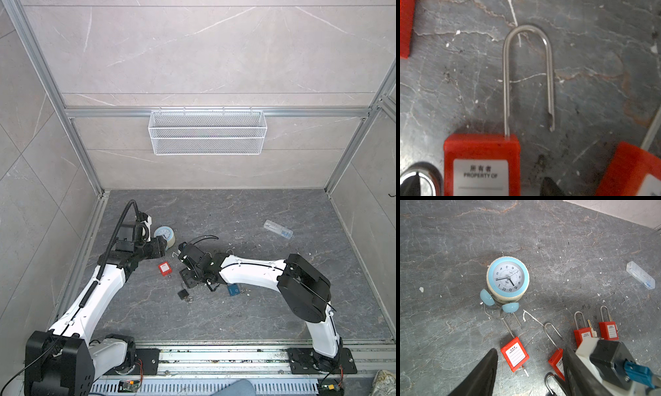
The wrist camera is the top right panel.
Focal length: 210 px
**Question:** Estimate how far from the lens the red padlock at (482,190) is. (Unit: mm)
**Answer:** about 110 millimeters

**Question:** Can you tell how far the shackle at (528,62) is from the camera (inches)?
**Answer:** about 5.0 inches

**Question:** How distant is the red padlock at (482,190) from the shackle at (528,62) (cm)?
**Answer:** about 7.0 centimeters

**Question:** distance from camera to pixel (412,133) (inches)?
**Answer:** about 4.6 inches

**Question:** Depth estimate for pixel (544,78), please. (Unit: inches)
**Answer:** about 5.1 inches

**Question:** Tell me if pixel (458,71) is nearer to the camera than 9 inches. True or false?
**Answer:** true

